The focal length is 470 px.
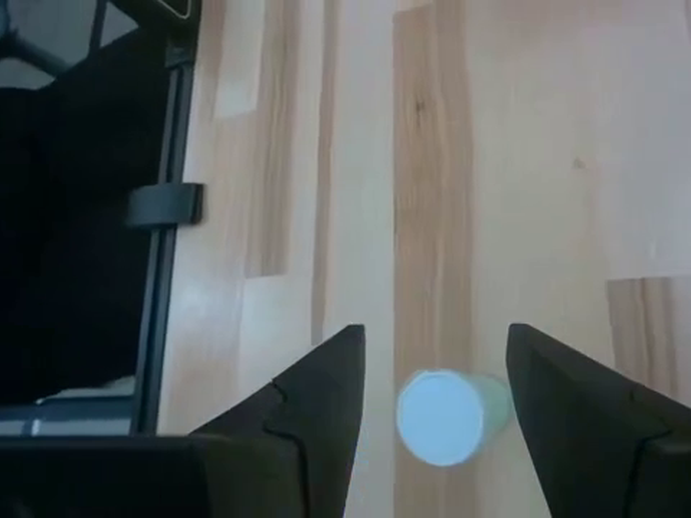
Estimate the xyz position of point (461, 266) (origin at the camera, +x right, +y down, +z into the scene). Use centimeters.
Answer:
(5.4, 0.4, 21.3)

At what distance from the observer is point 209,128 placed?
307 millimetres

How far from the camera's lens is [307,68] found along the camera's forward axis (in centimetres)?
27.7

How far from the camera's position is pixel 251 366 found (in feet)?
0.852

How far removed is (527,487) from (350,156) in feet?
0.591

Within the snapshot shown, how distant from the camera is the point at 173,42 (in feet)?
1.076

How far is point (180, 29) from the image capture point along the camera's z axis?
1.047 feet

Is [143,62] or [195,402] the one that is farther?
[143,62]

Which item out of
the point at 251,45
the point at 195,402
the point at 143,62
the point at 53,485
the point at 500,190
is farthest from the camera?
the point at 143,62

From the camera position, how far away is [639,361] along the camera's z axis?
170 millimetres

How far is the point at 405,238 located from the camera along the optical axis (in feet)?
0.755

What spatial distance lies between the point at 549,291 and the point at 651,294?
3.9cm

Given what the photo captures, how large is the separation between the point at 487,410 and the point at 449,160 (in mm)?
126

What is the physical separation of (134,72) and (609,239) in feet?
1.189

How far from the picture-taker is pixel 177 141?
0.317 m

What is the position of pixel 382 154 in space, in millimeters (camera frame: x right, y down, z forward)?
(20, -55, 246)

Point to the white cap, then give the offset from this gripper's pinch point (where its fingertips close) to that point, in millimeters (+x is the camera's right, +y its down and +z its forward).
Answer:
[444,417], offset (10, 31, 38)

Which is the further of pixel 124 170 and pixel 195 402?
pixel 124 170
